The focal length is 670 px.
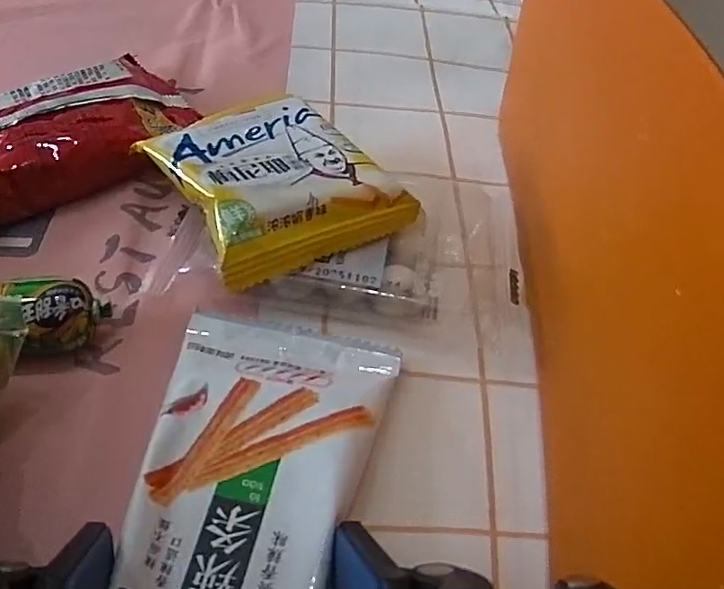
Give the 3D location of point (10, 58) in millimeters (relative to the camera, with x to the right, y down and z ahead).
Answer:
(-181, -133, 311)

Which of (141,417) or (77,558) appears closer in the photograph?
(77,558)

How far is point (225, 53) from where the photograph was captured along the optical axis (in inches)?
12.50

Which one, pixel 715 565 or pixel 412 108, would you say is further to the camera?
pixel 412 108

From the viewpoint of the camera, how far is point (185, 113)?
0.27 m

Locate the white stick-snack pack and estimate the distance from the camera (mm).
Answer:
(235, 503), 137 mm

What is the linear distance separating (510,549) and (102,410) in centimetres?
12.1

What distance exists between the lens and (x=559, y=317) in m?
0.20

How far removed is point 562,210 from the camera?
0.20 meters

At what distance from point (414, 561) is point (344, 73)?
0.23 m

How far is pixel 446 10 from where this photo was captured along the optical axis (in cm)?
37.2

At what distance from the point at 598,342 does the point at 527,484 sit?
1.83 inches

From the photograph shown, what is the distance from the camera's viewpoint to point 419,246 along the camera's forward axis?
221 mm

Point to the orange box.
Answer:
(683, 332)

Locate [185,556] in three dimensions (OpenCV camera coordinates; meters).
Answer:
(-0.036, 0.055, 0.130)

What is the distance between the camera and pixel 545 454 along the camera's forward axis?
0.19 metres

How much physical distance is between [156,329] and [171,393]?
0.153ft

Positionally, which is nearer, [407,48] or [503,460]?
[503,460]

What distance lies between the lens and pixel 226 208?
0.19 m
